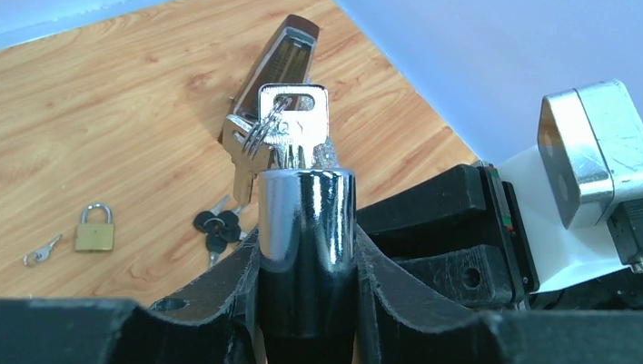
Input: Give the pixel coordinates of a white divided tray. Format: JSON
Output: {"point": null}
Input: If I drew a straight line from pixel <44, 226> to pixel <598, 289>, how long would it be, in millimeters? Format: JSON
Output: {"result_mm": 497}
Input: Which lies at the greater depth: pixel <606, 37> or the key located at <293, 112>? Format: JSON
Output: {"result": "pixel <606, 37>"}
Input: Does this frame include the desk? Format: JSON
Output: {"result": true}
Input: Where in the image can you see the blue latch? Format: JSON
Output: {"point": null}
